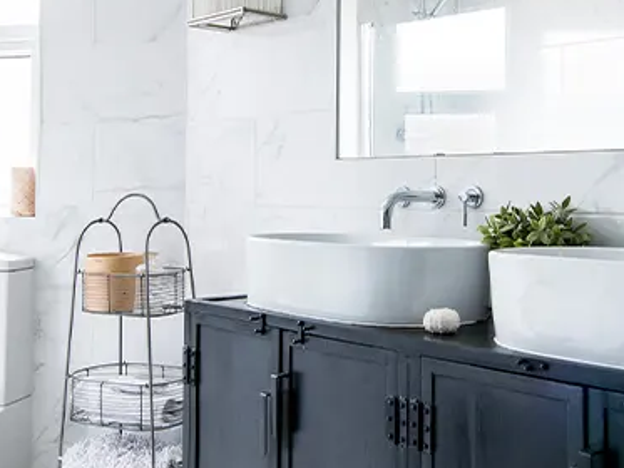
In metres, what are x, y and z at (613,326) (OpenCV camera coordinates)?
(0.45, 0.14, 1.33)

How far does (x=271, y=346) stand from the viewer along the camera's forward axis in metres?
1.89

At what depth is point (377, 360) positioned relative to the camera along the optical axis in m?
1.68

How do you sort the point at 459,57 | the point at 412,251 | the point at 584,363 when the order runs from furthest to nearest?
the point at 459,57 → the point at 412,251 → the point at 584,363

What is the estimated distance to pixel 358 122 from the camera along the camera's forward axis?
229 centimetres

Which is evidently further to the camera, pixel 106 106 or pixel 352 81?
pixel 106 106

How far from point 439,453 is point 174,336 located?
1408 millimetres

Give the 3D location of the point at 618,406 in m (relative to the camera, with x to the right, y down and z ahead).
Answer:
(0.45, 0.25, 1.32)

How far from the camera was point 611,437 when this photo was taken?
1.33 meters

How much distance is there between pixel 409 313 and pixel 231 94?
3.63 feet

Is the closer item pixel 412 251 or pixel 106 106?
pixel 412 251

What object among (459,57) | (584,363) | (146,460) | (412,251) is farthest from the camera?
(146,460)

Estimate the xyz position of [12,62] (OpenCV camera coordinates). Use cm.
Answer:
(-106, -61, 313)

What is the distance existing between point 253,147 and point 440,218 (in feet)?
2.18

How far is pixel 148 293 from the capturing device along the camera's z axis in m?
2.53

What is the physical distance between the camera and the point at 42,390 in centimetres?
295

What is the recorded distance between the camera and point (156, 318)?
2.83 metres

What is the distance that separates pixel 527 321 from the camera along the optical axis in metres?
1.45

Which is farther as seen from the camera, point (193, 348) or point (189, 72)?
point (189, 72)

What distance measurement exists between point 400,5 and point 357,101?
0.86 ft

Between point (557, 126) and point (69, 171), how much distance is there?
1657 mm

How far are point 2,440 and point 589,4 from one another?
2.14 m

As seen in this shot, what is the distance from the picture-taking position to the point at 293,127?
7.85ft
